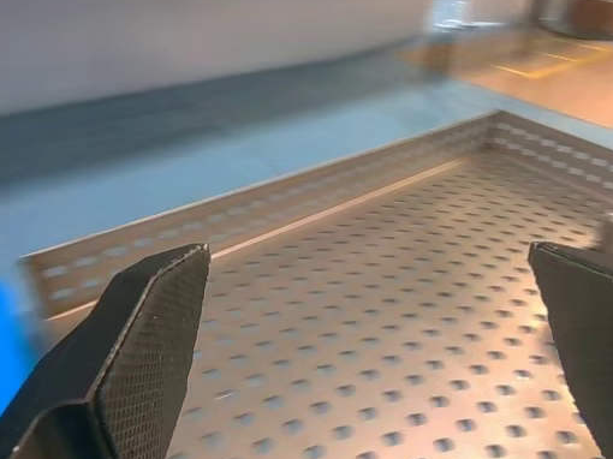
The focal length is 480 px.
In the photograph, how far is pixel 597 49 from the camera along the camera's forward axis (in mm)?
809

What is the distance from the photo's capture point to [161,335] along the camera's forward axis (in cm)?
7.7

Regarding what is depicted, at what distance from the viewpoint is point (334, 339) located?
0.241 m

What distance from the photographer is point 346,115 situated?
48.5cm

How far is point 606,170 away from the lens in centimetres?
36.0

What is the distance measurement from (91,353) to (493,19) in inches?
42.11

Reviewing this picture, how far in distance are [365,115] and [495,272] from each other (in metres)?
0.253

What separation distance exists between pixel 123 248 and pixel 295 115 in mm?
274

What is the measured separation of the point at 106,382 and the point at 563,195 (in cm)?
38.4

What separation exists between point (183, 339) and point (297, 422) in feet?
0.438

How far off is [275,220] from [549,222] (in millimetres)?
196

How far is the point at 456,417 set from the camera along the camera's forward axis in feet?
0.682

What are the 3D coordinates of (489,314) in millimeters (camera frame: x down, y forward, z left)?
(47, 259, -101)

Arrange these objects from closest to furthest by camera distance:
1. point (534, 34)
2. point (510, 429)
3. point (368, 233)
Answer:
point (510, 429)
point (368, 233)
point (534, 34)

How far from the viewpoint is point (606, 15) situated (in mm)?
911

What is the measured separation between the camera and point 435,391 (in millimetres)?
219

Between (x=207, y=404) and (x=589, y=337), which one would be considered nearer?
(x=589, y=337)

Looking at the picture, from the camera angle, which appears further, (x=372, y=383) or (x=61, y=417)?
(x=372, y=383)

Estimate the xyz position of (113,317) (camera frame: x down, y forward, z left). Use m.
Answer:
(0.013, 0.070, 0.028)

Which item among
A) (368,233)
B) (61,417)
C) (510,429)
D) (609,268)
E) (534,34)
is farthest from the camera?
(534,34)

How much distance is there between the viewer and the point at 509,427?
203 millimetres

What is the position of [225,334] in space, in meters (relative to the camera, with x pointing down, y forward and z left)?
(0.053, 0.238, 0.041)

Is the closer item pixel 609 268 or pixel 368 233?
pixel 609 268
